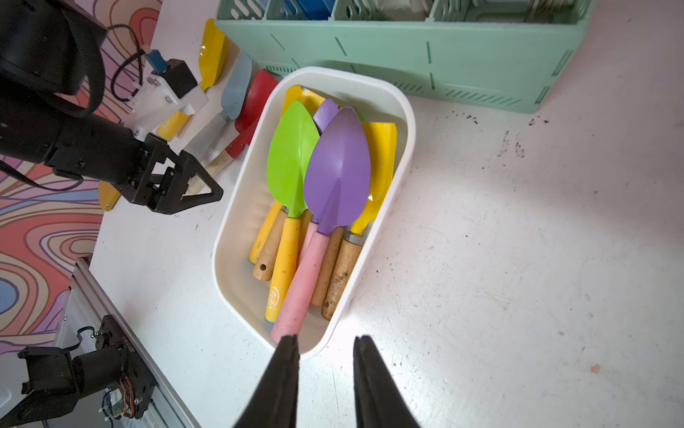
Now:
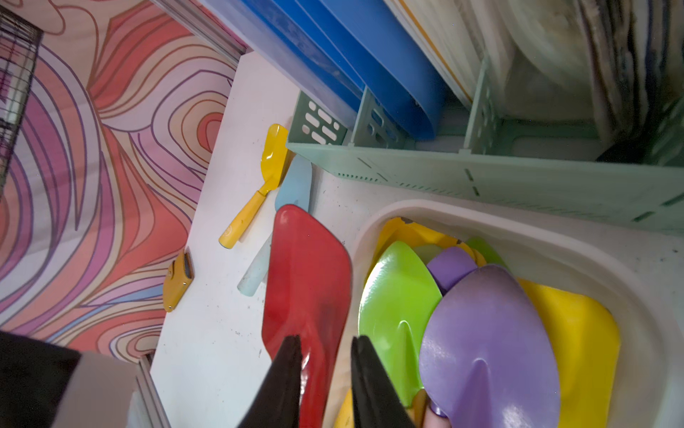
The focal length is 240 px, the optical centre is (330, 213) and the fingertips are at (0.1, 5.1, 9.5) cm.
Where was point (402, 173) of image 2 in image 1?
[304, 52]
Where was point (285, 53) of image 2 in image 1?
out of view
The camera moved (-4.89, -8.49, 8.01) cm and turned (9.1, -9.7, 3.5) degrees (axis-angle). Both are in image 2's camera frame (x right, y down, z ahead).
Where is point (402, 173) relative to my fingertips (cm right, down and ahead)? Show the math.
Match in image 1: (304, 52)
Lens distortion: small, but non-square pixels can throw off triangulation
Depth ≈ 20.1 cm
Right of the camera ≈ 6.1 cm
Down from the camera ≈ -3.1 cm
Offset = (right, down, depth) − fingertips = (6.1, -3.1, 20.1) − (0.1, 5.1, 9.5) = (6.0, -8.2, 10.6) cm
Between the fingers? no
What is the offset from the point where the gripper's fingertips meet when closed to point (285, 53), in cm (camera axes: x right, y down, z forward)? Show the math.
Match in image 1: out of view, so can't triangulate
Depth ≈ 16.9 cm
Right of the camera ≈ -3.2 cm
Down from the camera ≈ -10.5 cm
Offset = (right, down, depth) − fingertips = (-3.2, -10.5, 16.9) − (0.1, 5.1, 9.5) = (-3.3, -15.6, 7.4) cm
Between the fingers? no
